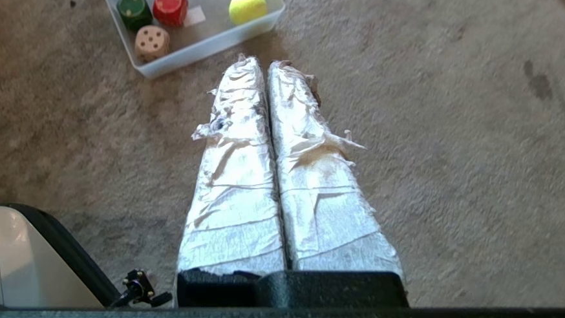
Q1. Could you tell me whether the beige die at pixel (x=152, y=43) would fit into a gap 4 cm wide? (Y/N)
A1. N.

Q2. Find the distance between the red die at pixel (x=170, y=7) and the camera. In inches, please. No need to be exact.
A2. About 28 in.

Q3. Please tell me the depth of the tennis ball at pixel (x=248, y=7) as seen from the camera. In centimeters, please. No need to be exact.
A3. About 71 cm.

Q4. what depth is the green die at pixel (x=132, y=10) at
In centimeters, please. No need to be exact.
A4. About 71 cm.

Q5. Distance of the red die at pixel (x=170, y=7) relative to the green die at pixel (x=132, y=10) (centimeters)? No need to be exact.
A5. About 6 cm.

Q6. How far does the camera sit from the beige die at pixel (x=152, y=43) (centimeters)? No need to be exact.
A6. About 69 cm.

